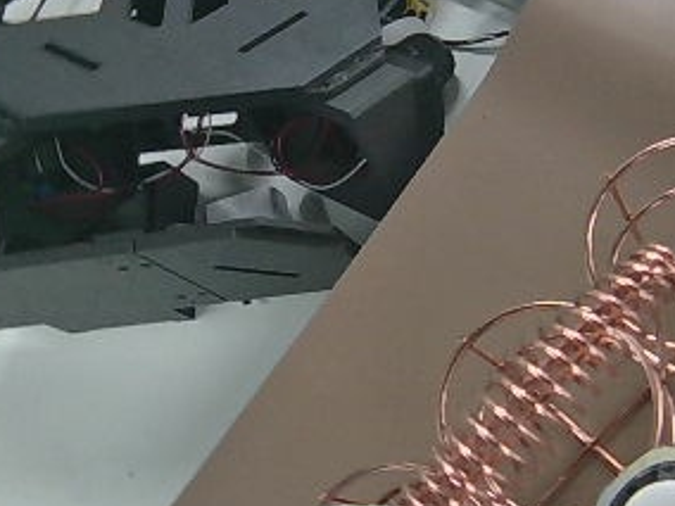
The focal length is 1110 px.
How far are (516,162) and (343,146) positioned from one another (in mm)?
105

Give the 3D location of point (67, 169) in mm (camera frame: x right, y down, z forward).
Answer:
(-160, -49, 653)

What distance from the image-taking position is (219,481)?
1.997ft

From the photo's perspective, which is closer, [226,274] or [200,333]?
[226,274]

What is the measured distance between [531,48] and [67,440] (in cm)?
42.3

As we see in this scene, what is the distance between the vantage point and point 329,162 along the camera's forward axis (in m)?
0.64

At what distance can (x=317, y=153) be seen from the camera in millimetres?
640

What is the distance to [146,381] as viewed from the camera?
76.2cm

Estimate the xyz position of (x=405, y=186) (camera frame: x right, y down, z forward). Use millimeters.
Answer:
(39, -39, 645)

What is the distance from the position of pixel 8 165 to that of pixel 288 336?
0.21 m

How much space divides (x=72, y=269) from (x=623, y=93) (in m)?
0.32

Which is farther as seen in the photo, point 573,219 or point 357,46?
point 357,46

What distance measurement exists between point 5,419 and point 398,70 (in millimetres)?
400

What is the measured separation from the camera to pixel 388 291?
59.3 centimetres

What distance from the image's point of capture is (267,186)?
0.72 meters

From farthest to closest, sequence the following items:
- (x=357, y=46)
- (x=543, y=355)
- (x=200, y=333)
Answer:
(x=200, y=333) → (x=357, y=46) → (x=543, y=355)

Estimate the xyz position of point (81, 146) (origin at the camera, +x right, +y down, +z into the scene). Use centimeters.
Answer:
(-15.3, -6.4, 65.9)

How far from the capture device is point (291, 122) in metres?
0.63

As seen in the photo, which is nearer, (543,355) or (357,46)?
(543,355)

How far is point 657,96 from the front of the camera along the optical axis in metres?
0.56

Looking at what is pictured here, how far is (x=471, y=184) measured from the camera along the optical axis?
0.59 metres

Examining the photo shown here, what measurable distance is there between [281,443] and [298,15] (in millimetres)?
248

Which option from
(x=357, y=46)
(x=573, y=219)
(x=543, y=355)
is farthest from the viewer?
(x=357, y=46)
